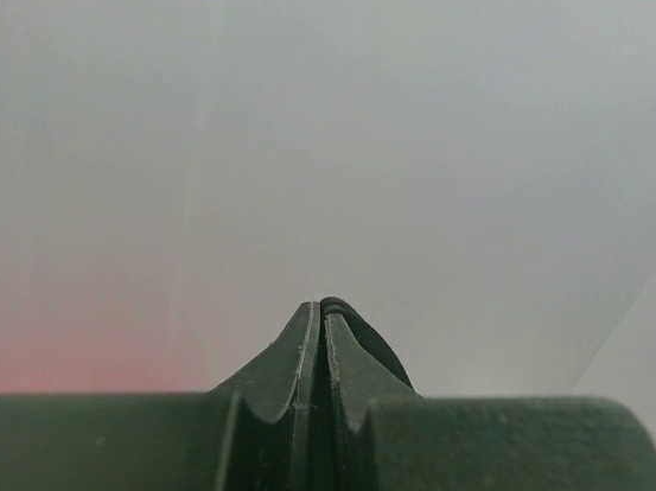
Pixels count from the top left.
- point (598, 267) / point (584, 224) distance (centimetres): 10.8
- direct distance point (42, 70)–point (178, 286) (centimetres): 30.6
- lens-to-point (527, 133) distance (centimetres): 64.0
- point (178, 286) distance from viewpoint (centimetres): 65.1
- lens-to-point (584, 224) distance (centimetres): 74.8
